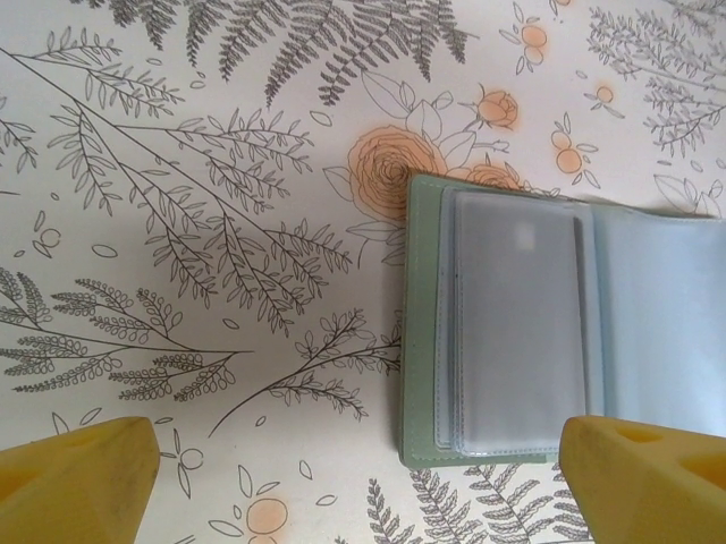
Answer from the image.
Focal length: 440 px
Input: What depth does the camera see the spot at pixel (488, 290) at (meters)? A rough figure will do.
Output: Estimated at 0.16 m.
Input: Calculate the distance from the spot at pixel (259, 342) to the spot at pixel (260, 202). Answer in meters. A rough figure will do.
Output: They're about 0.05 m apart.
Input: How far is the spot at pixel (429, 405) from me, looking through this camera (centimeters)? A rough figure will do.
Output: Roughly 15 cm.
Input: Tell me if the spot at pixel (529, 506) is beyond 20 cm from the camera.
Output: No
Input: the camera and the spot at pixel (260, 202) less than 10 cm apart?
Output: No
